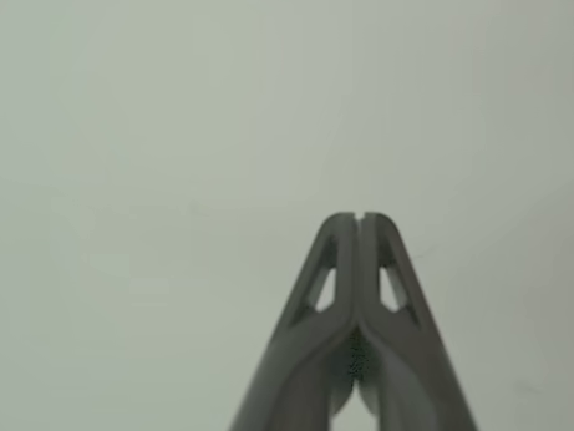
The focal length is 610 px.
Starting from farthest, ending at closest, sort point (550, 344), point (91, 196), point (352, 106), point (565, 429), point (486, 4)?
point (565, 429) → point (550, 344) → point (91, 196) → point (352, 106) → point (486, 4)

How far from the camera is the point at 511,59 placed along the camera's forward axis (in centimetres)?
53.4

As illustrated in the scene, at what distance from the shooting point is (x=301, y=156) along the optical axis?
601 millimetres

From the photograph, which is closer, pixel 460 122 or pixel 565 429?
pixel 460 122

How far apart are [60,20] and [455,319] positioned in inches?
20.35

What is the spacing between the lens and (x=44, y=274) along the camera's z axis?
69.8cm

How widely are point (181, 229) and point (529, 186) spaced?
1.204 ft

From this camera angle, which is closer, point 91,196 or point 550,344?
point 91,196

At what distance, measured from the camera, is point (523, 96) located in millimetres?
554

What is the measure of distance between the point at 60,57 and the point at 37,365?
15.59 inches

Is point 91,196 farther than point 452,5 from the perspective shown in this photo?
Yes

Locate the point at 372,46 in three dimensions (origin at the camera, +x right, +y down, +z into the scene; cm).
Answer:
(7.6, -15.2, 53.6)

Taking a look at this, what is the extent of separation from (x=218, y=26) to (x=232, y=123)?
0.092 meters

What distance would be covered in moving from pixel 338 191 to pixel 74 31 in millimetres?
280

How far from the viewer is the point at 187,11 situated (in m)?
0.530

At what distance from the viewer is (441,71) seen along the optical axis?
545 mm

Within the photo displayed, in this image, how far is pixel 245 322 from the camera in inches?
28.54

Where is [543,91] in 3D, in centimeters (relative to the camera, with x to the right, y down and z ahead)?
(24.3, -11.9, 55.0)

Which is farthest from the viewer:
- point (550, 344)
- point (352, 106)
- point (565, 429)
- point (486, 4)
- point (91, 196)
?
point (565, 429)

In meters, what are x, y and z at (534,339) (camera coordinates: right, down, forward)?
(0.305, 0.154, 0.727)

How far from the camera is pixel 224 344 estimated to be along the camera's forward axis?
2.442 feet

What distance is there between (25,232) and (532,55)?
0.537 metres

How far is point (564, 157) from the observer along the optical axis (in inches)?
23.12
